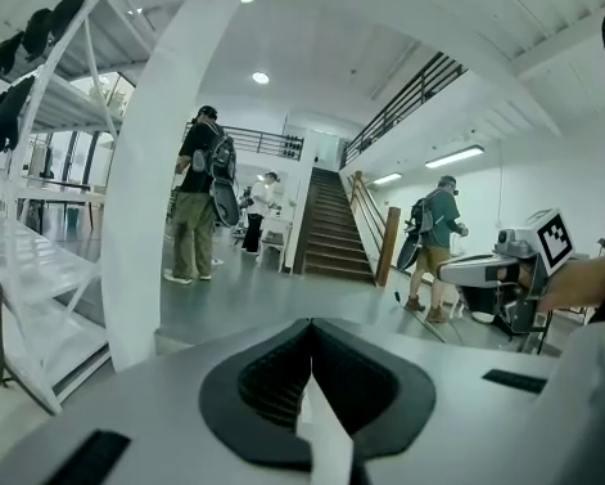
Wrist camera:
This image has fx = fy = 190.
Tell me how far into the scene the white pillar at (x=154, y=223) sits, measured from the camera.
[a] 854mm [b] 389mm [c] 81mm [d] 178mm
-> a
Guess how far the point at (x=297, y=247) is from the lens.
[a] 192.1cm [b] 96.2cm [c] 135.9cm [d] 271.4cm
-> d
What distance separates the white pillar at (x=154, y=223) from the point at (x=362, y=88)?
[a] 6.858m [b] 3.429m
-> a
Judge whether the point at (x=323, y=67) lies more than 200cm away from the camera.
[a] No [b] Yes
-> b
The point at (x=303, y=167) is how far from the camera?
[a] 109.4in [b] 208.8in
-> a
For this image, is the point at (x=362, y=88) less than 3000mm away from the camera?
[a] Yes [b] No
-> b
